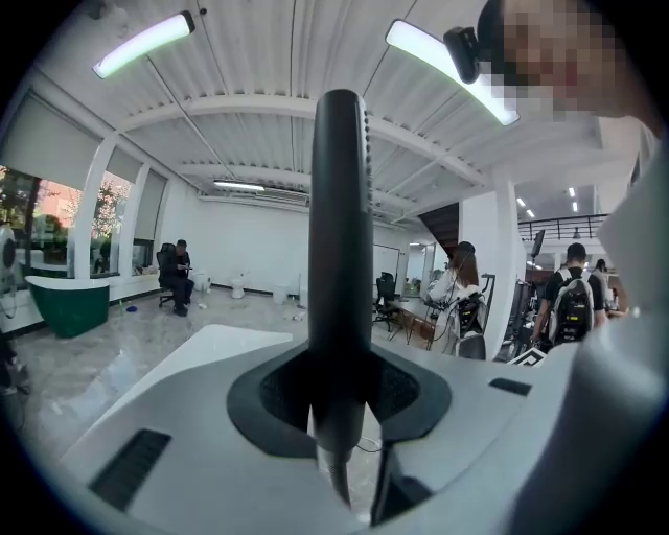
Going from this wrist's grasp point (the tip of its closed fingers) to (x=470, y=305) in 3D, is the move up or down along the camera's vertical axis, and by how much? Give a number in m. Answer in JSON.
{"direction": "down", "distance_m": 0.286}

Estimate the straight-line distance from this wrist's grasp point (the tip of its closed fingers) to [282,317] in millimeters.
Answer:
3207

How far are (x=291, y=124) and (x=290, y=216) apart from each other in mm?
2838

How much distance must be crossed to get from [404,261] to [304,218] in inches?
133.10

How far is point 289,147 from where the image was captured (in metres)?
2.10

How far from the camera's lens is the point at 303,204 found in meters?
3.97

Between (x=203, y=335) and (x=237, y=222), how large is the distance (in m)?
3.87

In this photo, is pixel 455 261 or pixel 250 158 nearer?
pixel 455 261

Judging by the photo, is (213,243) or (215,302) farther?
(213,243)

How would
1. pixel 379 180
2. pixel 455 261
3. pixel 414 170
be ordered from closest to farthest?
pixel 455 261
pixel 414 170
pixel 379 180

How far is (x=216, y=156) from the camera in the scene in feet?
6.41

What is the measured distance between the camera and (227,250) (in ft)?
12.86

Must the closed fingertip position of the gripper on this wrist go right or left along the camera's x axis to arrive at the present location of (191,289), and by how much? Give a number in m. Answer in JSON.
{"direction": "left", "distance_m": 2.631}

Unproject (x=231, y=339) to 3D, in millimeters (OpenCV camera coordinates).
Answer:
(-864, 646, 1106)

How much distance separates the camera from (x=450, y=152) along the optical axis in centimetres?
146.3

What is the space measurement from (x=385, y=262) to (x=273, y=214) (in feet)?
10.74

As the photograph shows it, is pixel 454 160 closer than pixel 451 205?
Yes

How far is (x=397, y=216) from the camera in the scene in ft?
13.20

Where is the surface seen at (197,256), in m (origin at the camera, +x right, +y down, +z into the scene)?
(-3.934, -0.166, 3.662)

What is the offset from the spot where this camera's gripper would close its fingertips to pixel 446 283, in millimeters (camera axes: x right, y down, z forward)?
(951, 130, 1064)

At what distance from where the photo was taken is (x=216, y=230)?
381.6cm

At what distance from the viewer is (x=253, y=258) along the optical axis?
411.7 cm

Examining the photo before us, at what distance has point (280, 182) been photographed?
3326mm

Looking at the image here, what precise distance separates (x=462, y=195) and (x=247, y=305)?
4.79m

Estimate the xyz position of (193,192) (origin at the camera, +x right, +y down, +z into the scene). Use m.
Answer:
(-3.851, -1.910, 3.243)

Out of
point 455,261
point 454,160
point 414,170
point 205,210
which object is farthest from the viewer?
point 205,210

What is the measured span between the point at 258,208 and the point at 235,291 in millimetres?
2349
